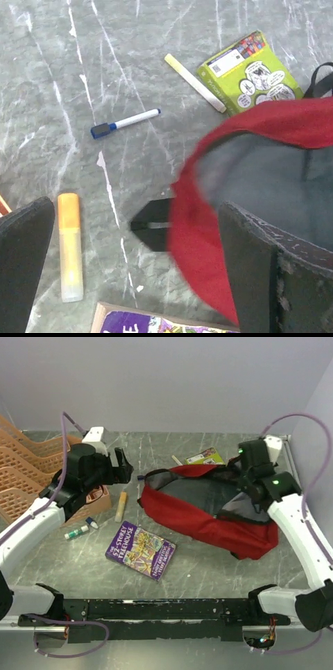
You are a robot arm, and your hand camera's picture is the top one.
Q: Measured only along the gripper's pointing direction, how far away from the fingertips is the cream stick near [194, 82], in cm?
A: Around 30.9 cm to go.
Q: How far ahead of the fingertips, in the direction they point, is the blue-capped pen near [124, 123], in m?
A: 0.221 m more.
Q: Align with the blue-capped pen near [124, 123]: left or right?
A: Left.
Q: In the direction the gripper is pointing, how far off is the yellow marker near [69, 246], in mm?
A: About 60 mm along the axis.
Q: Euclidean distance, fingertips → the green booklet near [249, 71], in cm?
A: That's about 40.3 cm.
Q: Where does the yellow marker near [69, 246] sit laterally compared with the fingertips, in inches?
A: 3.1 in left, approximately.
